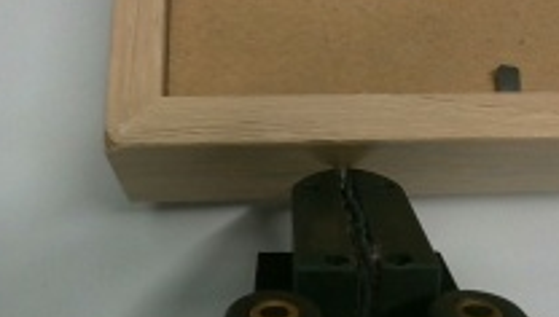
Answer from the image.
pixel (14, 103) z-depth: 129 mm
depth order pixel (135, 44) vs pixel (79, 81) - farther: pixel (79, 81)
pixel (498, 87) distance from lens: 105 mm
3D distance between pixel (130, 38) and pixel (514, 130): 67 mm
